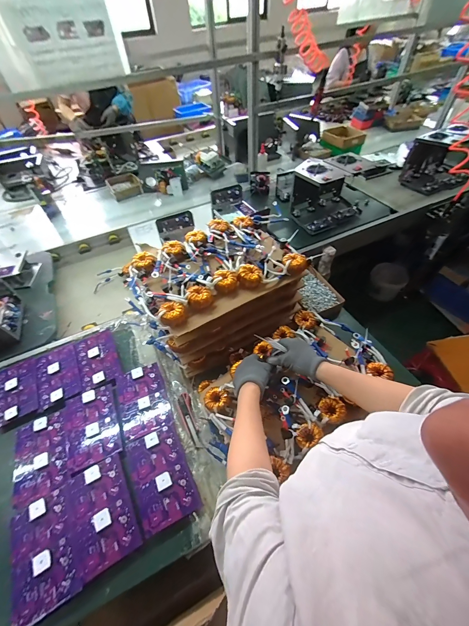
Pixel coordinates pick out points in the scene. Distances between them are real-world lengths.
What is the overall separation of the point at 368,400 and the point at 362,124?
2413 mm

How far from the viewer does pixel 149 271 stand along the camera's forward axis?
0.726 meters

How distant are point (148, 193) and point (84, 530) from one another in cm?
150.7

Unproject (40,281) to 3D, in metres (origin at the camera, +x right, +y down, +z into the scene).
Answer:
(-0.829, -0.132, 1.110)

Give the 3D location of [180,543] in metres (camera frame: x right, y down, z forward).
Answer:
(-0.113, 0.484, 0.536)

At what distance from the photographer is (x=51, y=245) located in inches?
55.16

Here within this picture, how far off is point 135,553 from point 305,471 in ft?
1.464

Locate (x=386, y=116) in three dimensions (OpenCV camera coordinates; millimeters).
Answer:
(1224, -1577, 2168)

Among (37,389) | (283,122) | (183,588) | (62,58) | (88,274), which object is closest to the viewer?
(183,588)

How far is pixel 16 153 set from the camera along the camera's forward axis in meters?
1.589

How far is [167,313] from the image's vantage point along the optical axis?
605 mm

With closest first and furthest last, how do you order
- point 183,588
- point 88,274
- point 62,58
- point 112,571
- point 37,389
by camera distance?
1. point 112,571
2. point 183,588
3. point 37,389
4. point 62,58
5. point 88,274

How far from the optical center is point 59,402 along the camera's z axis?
734 millimetres

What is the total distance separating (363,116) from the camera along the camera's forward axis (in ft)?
6.919

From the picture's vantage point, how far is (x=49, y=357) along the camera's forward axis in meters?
0.829

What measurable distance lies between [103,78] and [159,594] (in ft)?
5.289

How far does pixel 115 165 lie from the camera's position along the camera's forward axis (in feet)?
5.538

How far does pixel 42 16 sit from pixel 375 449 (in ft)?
4.471

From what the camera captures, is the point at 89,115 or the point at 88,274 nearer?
the point at 88,274

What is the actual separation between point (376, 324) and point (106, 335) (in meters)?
1.852

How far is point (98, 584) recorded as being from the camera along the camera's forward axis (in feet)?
1.661

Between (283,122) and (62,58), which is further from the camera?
(283,122)

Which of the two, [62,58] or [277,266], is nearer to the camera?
[277,266]
